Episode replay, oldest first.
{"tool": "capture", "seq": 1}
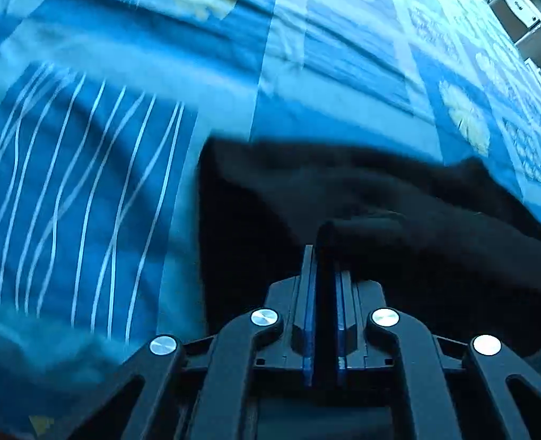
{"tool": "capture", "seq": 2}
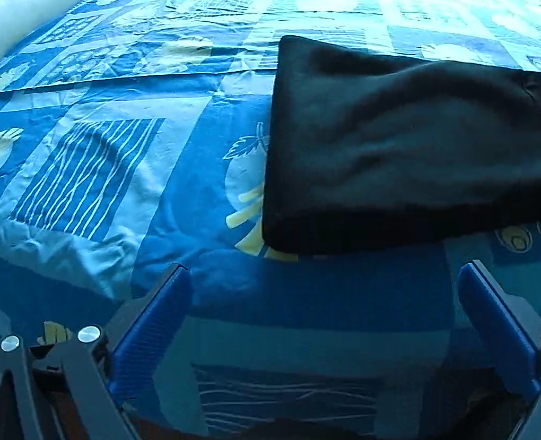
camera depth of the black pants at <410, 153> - 0.207 metres
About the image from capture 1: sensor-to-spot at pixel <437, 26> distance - 0.538 metres
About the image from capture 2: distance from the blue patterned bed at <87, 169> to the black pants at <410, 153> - 0.302 metres
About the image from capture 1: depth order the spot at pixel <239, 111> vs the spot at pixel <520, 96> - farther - the spot at pixel <520, 96>
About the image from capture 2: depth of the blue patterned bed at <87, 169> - 0.299 metres
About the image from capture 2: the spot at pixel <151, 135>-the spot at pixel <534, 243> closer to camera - the spot at pixel <534, 243>
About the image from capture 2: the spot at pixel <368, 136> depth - 0.222 metres
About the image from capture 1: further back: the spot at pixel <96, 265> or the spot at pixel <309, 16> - the spot at pixel <309, 16>
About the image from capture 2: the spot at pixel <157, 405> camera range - 0.186 metres
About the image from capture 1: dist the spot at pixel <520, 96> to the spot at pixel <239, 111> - 0.832 metres
